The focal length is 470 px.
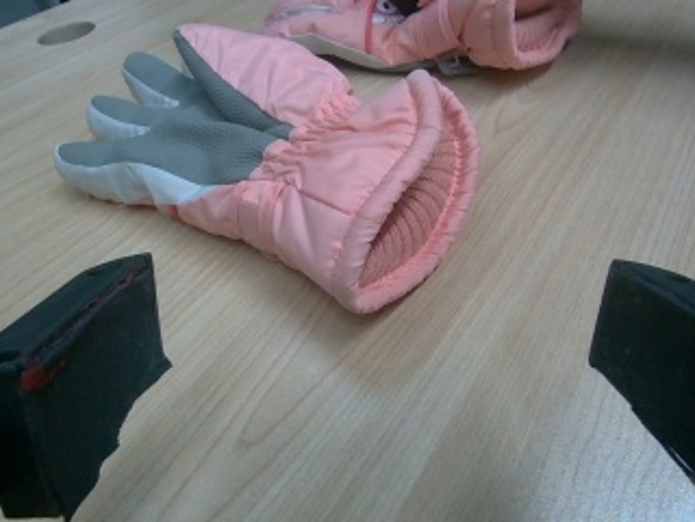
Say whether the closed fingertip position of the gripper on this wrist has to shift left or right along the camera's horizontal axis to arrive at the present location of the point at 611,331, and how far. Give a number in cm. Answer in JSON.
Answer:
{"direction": "right", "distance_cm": 4.4}

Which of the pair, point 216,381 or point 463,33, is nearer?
point 216,381

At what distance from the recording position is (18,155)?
0.267 metres

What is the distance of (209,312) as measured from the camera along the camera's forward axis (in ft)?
0.570

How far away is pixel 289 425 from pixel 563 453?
7.7cm

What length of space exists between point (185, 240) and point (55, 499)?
14.9 centimetres

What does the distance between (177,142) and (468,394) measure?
0.156m

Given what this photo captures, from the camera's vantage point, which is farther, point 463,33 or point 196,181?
point 463,33

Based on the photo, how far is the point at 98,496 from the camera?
130 millimetres

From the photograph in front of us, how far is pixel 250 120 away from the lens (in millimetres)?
198

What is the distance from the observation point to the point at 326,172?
0.519 ft

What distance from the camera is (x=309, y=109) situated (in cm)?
19.4

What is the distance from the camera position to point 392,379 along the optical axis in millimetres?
149

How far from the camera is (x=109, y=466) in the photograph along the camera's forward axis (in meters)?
0.136

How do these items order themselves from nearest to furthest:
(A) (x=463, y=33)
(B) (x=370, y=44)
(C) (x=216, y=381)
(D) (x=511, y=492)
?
1. (D) (x=511, y=492)
2. (C) (x=216, y=381)
3. (A) (x=463, y=33)
4. (B) (x=370, y=44)

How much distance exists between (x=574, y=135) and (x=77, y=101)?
0.306 metres

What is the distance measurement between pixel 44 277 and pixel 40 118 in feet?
0.527

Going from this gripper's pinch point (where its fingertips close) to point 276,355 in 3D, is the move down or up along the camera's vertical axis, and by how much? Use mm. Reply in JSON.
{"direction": "down", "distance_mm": 24}

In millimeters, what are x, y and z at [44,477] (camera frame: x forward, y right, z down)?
(61, -40, 29)

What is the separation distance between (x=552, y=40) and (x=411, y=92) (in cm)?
15.2

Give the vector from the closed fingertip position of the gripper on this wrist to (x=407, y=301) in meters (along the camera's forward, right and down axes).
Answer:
(0.056, 0.015, 0.007)

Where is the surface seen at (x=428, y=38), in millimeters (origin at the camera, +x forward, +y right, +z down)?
(272, 47, -128)

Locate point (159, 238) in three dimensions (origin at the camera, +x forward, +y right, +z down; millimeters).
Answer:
(205, -83, -10)

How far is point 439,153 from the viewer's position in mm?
181

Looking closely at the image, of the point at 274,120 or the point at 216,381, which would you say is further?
the point at 274,120

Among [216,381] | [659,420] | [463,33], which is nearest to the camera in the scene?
[659,420]

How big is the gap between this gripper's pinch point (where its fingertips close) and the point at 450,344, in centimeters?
5.4
